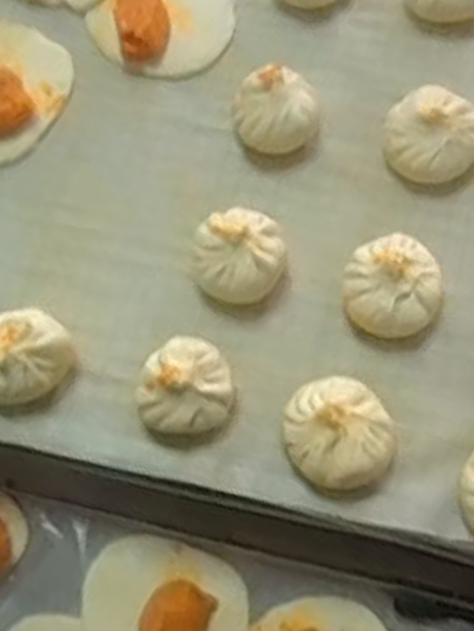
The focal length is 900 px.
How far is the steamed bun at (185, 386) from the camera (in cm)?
50.1
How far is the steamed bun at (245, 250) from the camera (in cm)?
52.8
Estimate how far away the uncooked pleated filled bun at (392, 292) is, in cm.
52.1
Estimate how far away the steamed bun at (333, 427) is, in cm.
49.5
